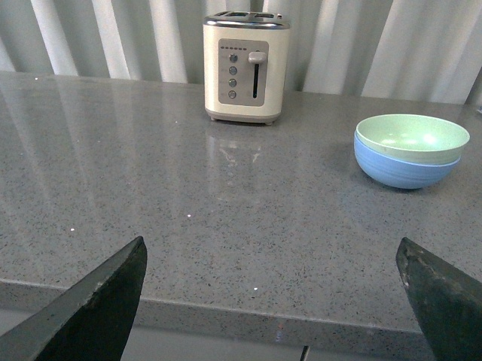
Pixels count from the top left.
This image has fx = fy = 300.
gripper lateral delta to the blue bowl @ [392, 172] = right: 18 centimetres
forward gap from the gripper tips along the approach axis to the green bowl @ [420, 139] = 34 centimetres
remaining fingertip advance to the blue bowl @ [392, 172] = 25 centimetres
the green bowl @ [420, 139] offset from gripper (L/R) = right: 26 centimetres
